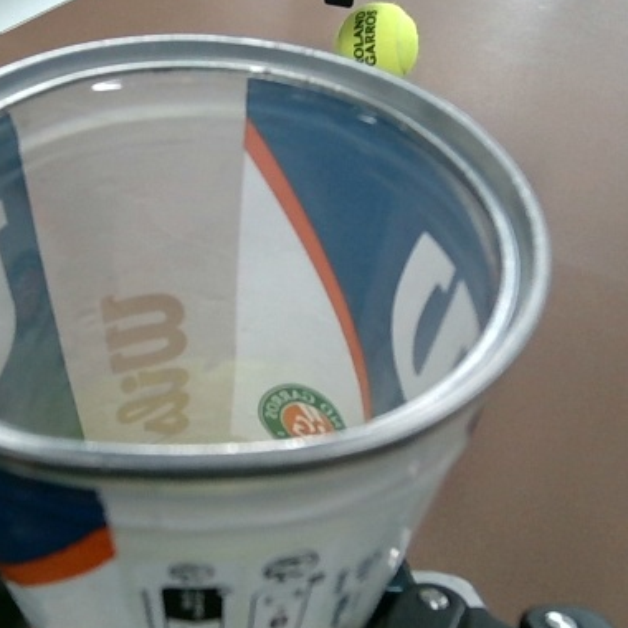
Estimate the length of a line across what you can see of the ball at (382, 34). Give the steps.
True size ≈ 6.4 cm
Opposite edges: (344, 21), (418, 48)
Size in the image = √((418 - 344)² + (48 - 21)²) = 79 px
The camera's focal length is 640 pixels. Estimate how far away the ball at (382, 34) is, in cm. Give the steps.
Distance from the camera = focal length · true size / size in the image = 640 · 6.4 / 79 = 51.8 cm
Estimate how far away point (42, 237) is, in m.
0.129
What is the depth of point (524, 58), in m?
0.611
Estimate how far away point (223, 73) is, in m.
0.126
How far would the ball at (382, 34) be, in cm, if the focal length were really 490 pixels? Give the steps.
Distance from the camera = focal length · true size / size in the image = 490 · 6.4 / 79 = 39.7 cm
